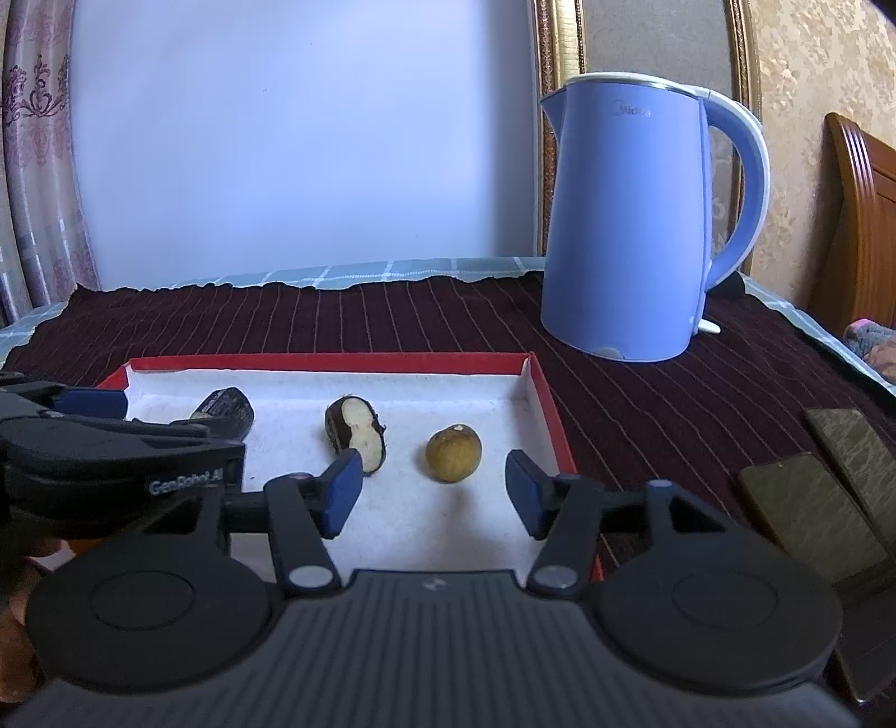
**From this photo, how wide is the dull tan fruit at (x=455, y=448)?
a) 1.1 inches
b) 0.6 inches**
a)

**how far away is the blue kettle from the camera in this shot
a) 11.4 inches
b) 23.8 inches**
a)

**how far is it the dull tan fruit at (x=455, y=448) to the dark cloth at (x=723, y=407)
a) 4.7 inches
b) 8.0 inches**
b)

